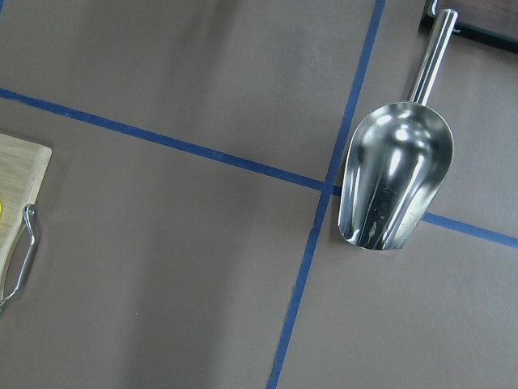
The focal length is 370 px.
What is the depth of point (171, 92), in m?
0.401
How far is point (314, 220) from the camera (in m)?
0.390
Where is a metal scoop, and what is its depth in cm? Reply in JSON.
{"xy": [400, 156], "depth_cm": 35.6}
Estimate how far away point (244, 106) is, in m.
0.400
